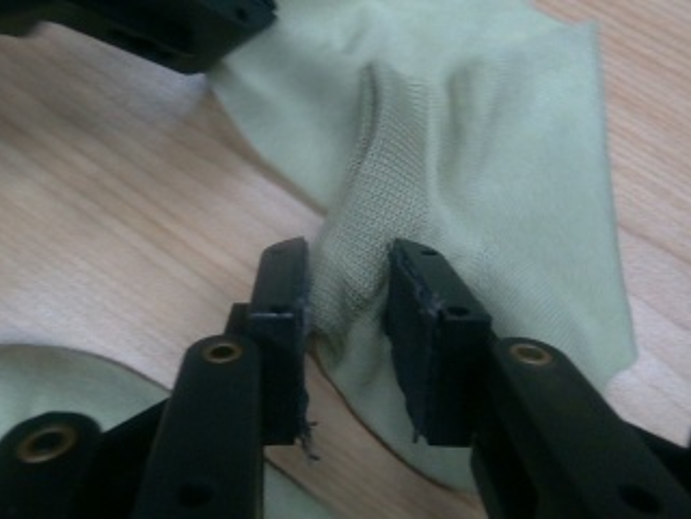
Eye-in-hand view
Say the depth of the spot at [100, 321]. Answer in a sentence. From the look of it, the spot at [100, 321] is 10.7 cm from the camera.
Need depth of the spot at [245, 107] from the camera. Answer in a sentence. The estimated depth of the spot at [245, 107] from the camera is 12.2 cm.
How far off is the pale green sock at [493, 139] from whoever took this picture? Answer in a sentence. From the viewpoint of this photo, the pale green sock at [493, 139] is 10.2 cm away.
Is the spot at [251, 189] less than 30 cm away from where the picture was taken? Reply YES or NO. YES
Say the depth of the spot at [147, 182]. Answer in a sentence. The spot at [147, 182] appears at a camera distance of 11.6 cm.
